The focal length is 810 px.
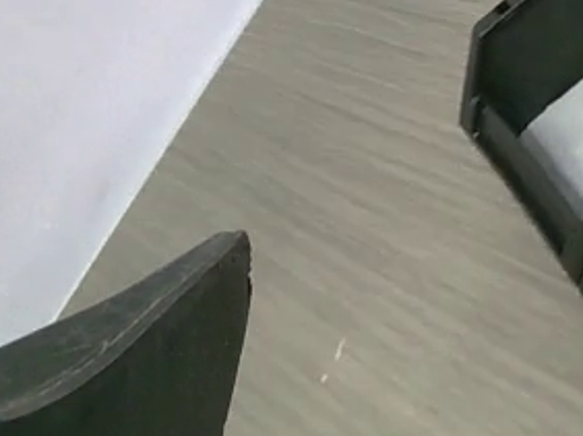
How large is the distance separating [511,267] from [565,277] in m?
0.030

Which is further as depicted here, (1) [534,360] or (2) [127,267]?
(2) [127,267]

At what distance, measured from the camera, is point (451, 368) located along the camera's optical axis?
0.403 m

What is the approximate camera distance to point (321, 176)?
1.684 ft

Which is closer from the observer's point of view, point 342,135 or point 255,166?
point 342,135

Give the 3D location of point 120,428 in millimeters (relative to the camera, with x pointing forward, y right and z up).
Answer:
(99, -19, -24)

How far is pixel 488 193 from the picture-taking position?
428 millimetres

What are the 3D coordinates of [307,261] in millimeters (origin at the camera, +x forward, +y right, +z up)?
(494, 10, -26)

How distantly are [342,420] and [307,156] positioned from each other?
174mm

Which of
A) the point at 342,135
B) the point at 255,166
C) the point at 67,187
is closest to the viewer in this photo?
the point at 342,135

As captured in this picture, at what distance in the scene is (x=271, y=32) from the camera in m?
0.603

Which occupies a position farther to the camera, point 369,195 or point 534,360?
point 369,195

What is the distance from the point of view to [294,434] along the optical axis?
0.451 m

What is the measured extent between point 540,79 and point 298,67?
209 mm

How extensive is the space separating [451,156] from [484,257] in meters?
0.069

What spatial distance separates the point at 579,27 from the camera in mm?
384

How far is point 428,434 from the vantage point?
0.399 m

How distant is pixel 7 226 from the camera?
65.9 centimetres

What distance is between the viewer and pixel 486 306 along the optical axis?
1.323ft

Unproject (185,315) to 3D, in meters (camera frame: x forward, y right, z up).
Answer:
(0.120, -0.014, -0.014)

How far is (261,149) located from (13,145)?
19.8 cm

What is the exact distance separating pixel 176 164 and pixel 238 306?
0.471 metres

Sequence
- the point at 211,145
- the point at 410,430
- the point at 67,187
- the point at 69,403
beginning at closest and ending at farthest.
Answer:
the point at 69,403 → the point at 410,430 → the point at 211,145 → the point at 67,187
